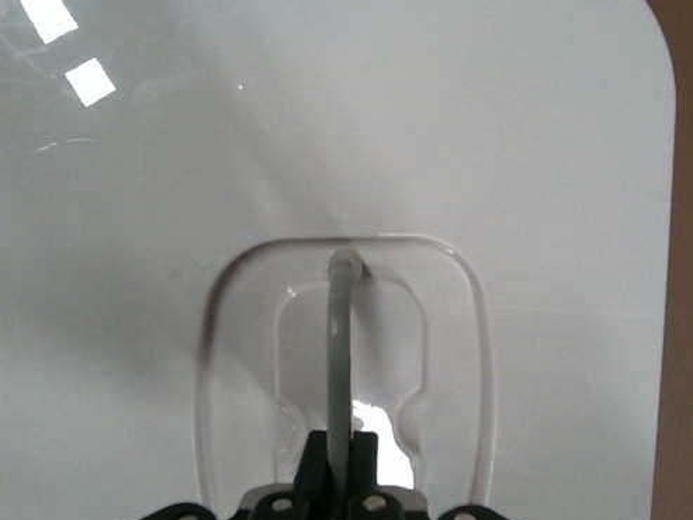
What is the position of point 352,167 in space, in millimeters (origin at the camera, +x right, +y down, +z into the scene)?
(2, -30, 182)

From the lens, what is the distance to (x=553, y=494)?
188 millimetres

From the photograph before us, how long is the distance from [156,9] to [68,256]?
3.28 inches

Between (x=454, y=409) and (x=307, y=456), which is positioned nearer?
(x=307, y=456)

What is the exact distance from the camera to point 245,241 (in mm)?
184

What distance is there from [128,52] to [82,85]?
0.060 ft

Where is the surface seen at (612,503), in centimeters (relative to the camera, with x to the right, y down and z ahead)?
(9.7, 8.9, 19.1)

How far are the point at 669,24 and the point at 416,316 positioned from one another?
0.404 metres

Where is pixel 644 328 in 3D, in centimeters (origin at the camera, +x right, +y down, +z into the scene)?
(10.7, 2.4, 18.9)

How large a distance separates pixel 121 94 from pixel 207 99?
0.027 metres

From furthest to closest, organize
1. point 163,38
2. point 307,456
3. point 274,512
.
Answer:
point 163,38 → point 307,456 → point 274,512

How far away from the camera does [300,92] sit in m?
0.177

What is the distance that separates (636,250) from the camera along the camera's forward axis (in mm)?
188

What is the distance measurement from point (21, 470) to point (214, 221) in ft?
0.328

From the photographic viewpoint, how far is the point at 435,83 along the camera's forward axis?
0.183 m

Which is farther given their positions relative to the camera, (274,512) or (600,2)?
(600,2)

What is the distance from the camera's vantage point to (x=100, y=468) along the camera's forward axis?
17.9cm

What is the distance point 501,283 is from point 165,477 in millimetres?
131

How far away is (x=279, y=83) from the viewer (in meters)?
0.176

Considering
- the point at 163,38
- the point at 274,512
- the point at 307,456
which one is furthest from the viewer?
the point at 163,38

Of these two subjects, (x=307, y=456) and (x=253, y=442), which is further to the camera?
(x=253, y=442)

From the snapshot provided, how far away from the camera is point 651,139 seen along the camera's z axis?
191mm

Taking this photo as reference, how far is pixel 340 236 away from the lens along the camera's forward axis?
187mm
